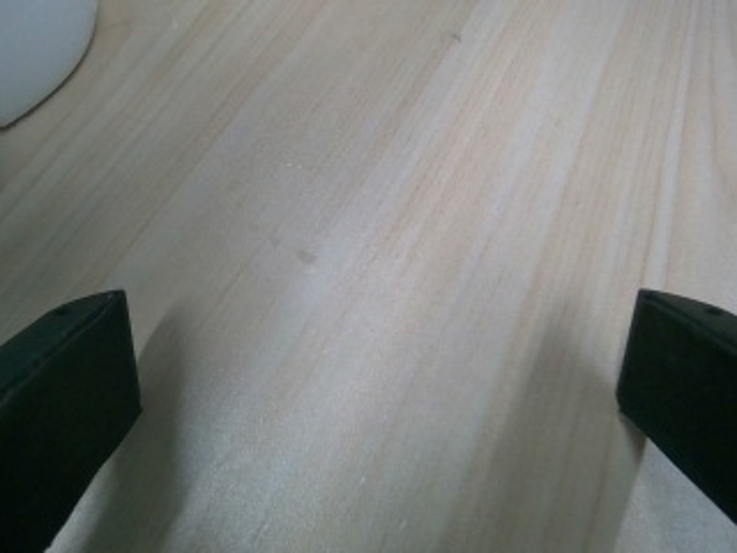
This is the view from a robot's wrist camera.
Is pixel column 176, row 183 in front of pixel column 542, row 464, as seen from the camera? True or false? false
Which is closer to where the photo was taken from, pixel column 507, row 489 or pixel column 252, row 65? pixel column 507, row 489
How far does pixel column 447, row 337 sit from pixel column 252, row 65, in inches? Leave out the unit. 3.6
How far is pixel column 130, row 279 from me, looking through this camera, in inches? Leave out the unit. 4.1
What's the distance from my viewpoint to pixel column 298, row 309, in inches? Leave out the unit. 4.1
